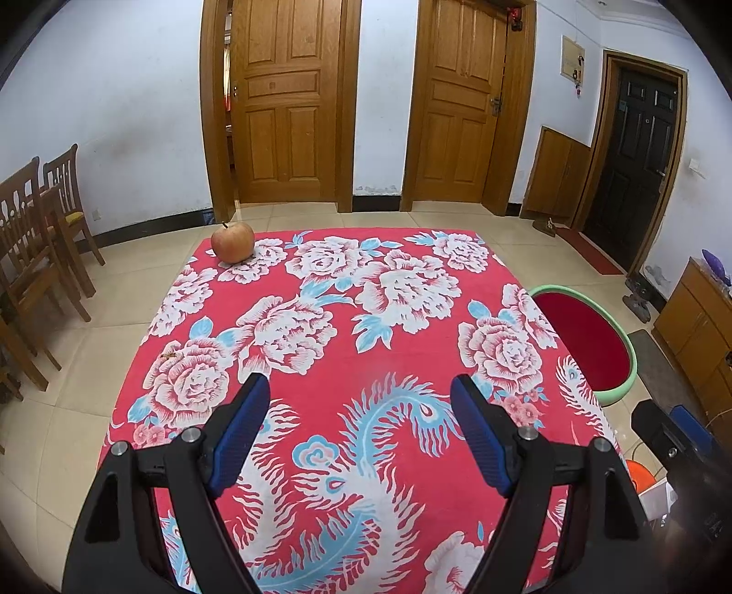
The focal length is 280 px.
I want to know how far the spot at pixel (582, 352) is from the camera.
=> ~43.5 centimeters
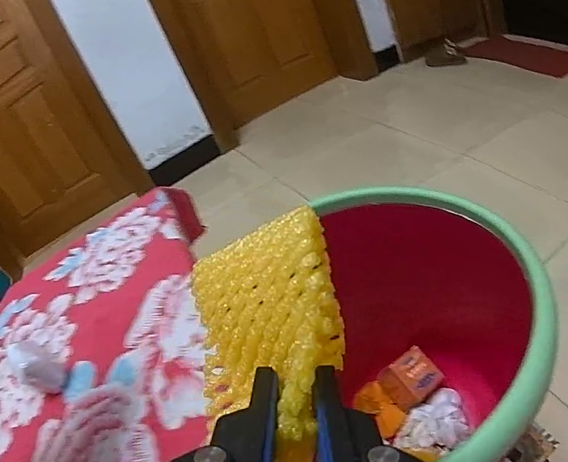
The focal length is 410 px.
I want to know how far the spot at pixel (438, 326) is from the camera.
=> ~37.9 centimeters
